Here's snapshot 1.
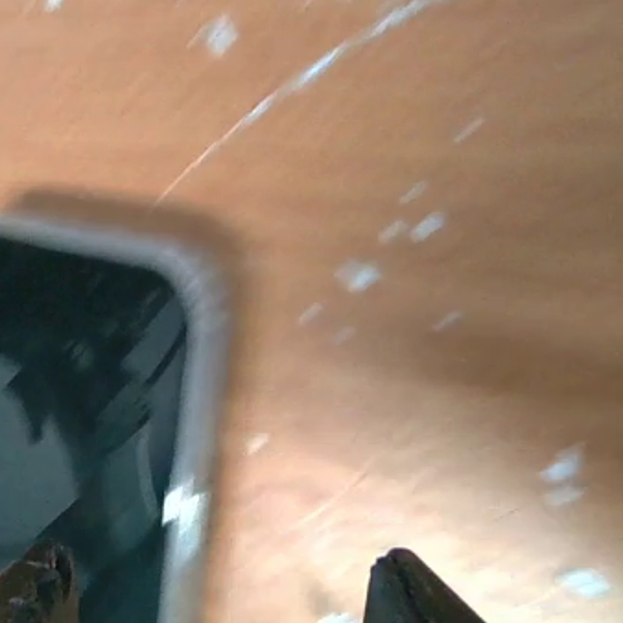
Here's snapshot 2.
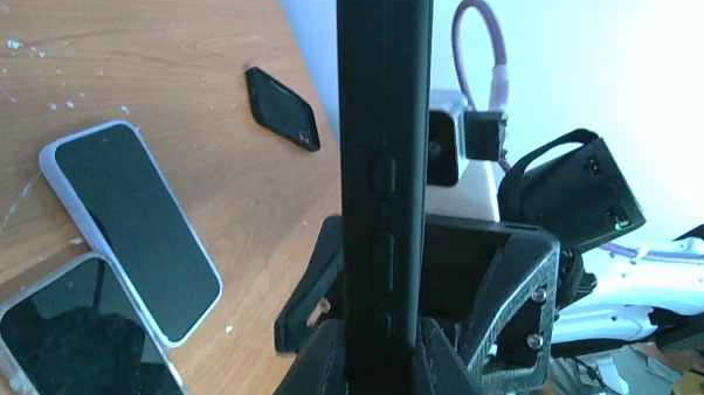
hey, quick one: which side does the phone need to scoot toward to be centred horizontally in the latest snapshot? right
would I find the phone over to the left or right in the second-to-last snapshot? left
